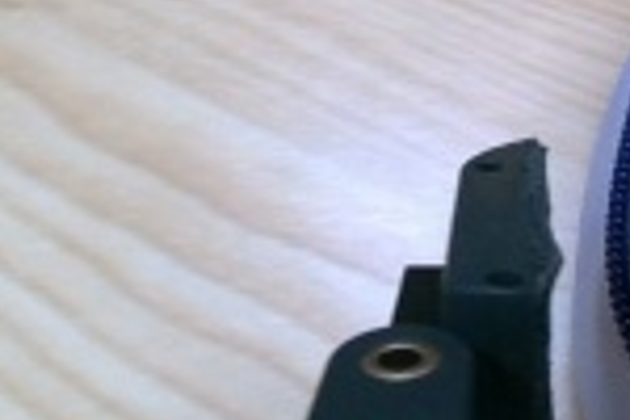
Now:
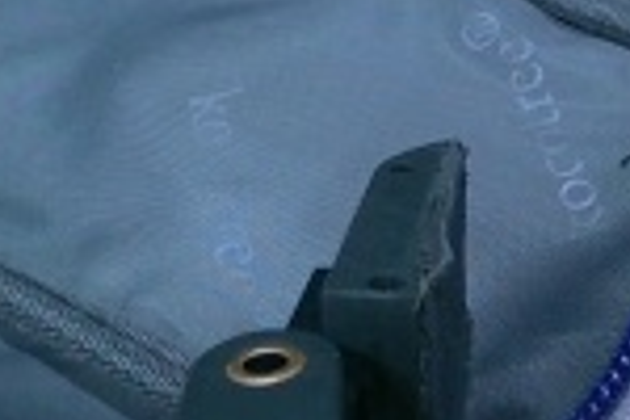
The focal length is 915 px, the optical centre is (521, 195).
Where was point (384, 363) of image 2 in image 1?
on the gripper
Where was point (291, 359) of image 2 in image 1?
on the gripper
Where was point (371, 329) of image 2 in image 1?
on the gripper
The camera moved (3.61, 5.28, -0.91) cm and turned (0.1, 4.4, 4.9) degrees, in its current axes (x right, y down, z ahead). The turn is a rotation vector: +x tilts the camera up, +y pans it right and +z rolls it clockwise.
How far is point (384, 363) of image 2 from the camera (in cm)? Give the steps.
In image 1: it moves with the camera, so can't triangulate
Depth ≈ 7.5 cm
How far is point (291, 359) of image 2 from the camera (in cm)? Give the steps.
In image 1: it moves with the camera, so can't triangulate
Depth ≈ 7.2 cm
